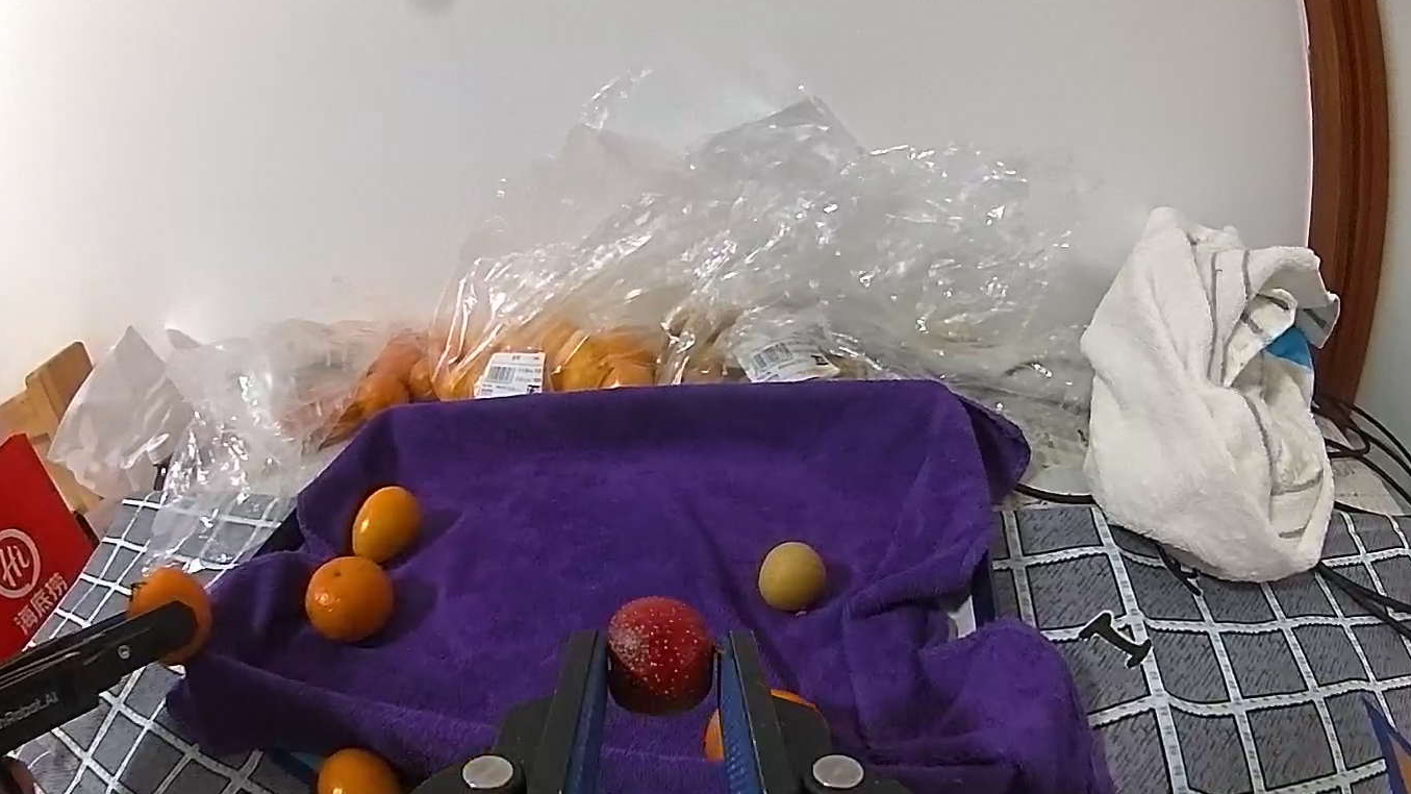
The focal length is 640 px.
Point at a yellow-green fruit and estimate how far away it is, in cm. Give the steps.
Pixel: (790, 575)
Endpoints: (777, 607), (808, 545)
Apparent size = √((808 − 777)² + (607 − 545)²) = 69 px
Real size ≈ 2.6 cm
Depth = focal length × real size ÷ apparent size = 640 × 2.6 ÷ 69 = 24.1 cm
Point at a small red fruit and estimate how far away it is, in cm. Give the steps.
Pixel: (657, 636)
Endpoints: (660, 597), (660, 714)
Apparent size = 714 − 597 = 117 px
Real size ≈ 2.2 cm
Depth = focal length × real size ÷ apparent size = 640 × 2.2 ÷ 117 = 12.0 cm
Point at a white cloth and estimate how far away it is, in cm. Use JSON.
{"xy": [1207, 448], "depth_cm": 17.8}
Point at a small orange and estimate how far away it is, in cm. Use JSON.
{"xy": [350, 594], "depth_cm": 25.1}
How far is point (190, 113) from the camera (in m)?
0.448
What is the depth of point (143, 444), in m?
0.501
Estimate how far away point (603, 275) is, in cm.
42.3
